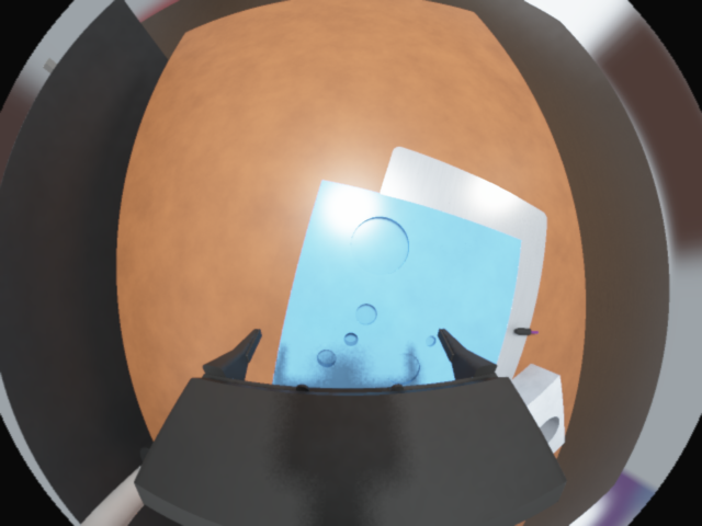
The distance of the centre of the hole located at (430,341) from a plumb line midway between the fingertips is 0.08 meters.
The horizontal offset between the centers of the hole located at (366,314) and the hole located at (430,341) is 0.06 meters.
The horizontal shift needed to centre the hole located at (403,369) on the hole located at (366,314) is 0.06 meters.
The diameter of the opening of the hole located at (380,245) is 0.05 meters.
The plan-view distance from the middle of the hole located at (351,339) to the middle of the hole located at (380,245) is 0.09 meters.
